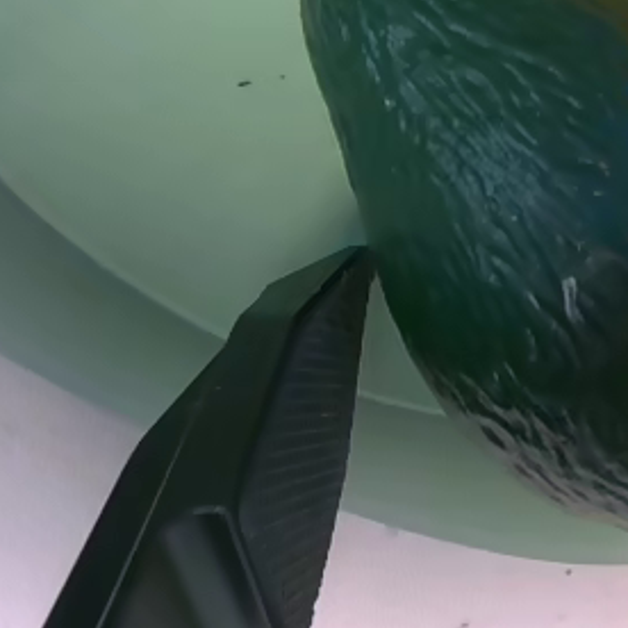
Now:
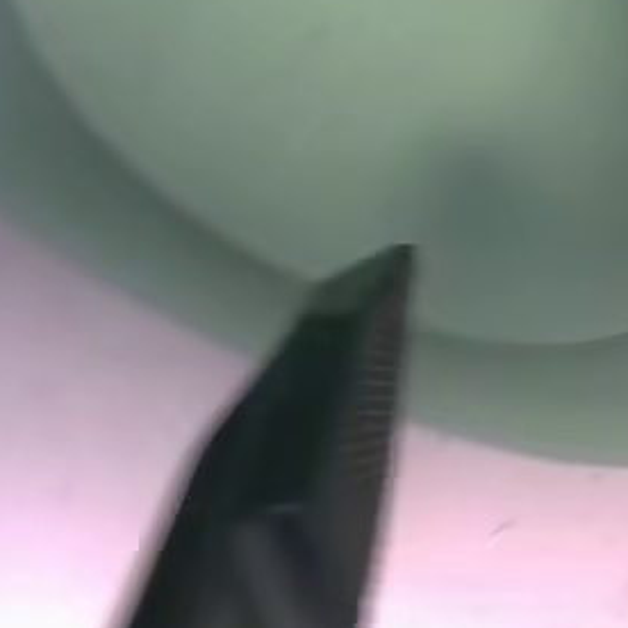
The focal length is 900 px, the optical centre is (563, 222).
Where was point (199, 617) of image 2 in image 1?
on the gripper
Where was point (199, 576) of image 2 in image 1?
on the gripper
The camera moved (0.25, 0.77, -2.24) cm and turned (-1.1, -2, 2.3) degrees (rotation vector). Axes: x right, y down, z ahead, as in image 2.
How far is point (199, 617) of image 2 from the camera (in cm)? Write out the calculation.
Same point in image 1: it moves with the camera, so can't triangulate
Estimated depth ≈ 7.3 cm
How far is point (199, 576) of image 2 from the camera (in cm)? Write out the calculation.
Same point in image 1: it moves with the camera, so can't triangulate
Estimated depth ≈ 7.6 cm
